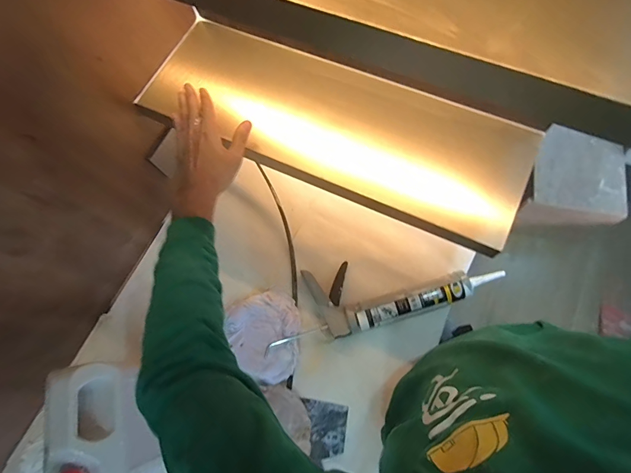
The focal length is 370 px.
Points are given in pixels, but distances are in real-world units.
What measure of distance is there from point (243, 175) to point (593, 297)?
1.396 metres

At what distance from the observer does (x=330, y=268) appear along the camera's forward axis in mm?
730

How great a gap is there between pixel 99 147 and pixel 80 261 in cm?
20.4

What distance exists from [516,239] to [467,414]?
1.445 m

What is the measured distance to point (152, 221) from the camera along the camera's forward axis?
776mm

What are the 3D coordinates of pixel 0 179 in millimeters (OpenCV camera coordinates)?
(-396, -73, 492)

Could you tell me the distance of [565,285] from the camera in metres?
1.438

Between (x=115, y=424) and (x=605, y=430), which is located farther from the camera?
(x=115, y=424)

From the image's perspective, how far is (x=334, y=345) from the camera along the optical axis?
67.6 cm

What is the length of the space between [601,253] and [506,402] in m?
1.454

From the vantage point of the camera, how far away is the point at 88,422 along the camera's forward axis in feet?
1.624

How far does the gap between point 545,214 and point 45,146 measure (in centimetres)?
157.9

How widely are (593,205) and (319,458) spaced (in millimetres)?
1187

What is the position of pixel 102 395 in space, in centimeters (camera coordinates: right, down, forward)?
(-28.9, 21.6, 52.3)

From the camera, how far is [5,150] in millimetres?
482

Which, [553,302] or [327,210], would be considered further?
[553,302]

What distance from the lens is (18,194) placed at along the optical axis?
1.725 feet

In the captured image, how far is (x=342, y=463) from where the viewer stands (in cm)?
61.5

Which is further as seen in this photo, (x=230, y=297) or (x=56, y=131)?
(x=230, y=297)

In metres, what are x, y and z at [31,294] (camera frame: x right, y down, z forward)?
(-0.454, 0.094, 0.623)

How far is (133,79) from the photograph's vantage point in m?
0.600

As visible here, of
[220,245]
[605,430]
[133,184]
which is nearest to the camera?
[605,430]

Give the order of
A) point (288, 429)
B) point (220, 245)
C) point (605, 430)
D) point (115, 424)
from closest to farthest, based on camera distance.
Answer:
point (605, 430) → point (115, 424) → point (288, 429) → point (220, 245)
